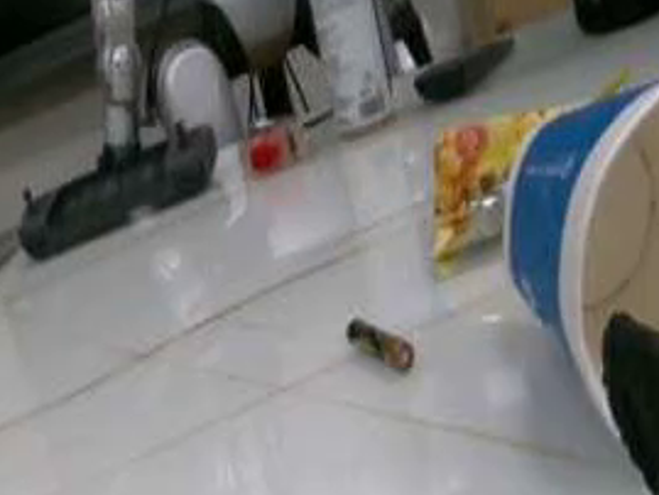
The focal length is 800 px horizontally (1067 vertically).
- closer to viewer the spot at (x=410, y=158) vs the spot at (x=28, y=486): the spot at (x=28, y=486)
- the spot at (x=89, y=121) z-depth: 253.0 centimeters
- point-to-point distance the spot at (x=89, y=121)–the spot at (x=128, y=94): 155.9 centimeters
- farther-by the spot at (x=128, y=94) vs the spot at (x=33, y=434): 64.9 centimeters
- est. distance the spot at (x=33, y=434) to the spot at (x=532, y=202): 27.7 centimeters
